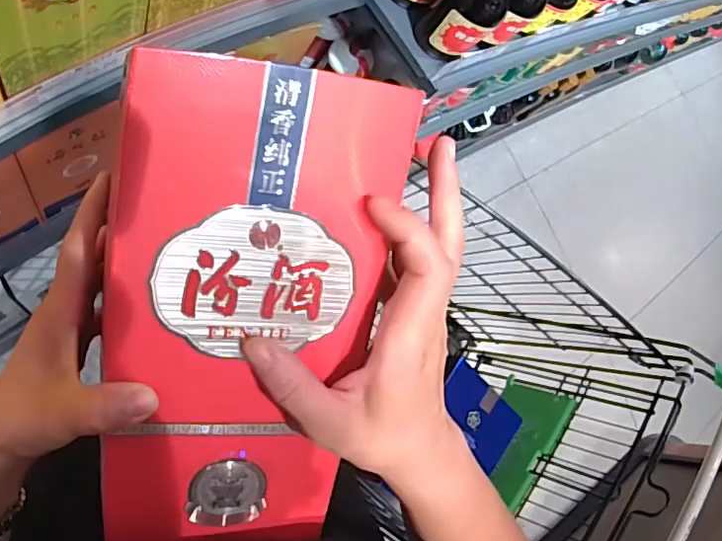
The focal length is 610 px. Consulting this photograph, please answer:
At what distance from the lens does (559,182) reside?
1893 millimetres

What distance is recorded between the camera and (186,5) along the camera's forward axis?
0.496 meters

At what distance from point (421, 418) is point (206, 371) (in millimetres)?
109

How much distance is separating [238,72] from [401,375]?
6.04 inches

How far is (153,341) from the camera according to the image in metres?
0.265

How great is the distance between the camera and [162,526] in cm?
29.9

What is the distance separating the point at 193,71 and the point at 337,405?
0.541 ft

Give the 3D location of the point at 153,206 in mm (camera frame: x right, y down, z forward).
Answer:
(-87, -29, 247)

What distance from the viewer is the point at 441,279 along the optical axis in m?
0.275

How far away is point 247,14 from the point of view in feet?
1.873

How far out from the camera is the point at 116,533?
11.59 inches

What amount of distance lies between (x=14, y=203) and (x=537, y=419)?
0.848 metres

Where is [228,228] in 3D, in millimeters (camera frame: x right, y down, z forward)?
(-57, -19, 263)

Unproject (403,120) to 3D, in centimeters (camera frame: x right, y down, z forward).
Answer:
(2.0, -7.0, 27.8)

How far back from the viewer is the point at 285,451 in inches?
12.41

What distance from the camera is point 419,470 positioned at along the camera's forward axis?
0.309 metres
